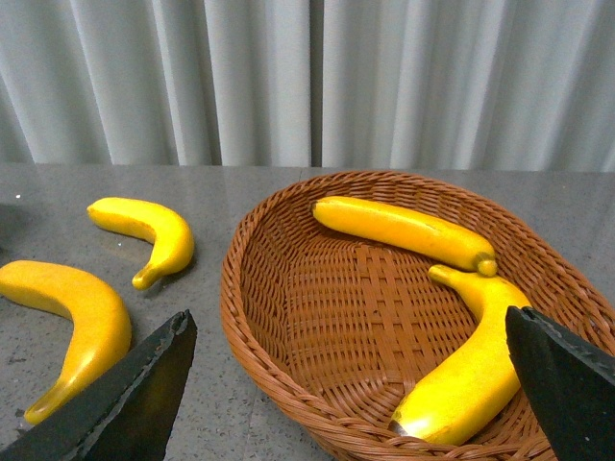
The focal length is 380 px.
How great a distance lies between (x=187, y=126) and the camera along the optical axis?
0.63 m

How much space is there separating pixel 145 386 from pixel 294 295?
0.26 meters

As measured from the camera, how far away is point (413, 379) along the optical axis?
0.26 meters

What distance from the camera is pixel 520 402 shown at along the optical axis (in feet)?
0.75

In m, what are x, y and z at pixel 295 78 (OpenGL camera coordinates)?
(-0.019, 0.240, -0.583)

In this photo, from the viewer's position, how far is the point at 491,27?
0.54 metres

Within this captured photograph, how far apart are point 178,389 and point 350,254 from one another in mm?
314

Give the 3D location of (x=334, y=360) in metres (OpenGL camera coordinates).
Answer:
(0.019, -0.090, -0.275)

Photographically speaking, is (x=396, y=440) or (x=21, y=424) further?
(x=21, y=424)

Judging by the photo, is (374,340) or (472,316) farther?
(472,316)

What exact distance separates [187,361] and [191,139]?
602 millimetres

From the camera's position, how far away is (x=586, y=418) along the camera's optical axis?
0.07 m

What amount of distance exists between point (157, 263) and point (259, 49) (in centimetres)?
40.3

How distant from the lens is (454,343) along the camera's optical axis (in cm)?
29.0

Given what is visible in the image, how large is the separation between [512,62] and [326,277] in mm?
486

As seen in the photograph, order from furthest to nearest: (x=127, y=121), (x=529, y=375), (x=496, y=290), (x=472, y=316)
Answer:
(x=127, y=121) > (x=472, y=316) > (x=496, y=290) > (x=529, y=375)

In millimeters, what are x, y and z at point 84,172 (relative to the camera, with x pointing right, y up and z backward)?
(-371, 104, -630)

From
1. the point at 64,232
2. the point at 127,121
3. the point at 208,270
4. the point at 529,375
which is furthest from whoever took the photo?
the point at 127,121

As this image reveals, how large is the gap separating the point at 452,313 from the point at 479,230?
0.335 feet

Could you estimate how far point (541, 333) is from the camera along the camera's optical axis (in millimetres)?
85

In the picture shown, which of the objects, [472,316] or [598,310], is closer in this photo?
[598,310]

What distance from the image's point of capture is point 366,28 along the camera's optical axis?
562 millimetres

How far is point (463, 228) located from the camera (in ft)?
1.18
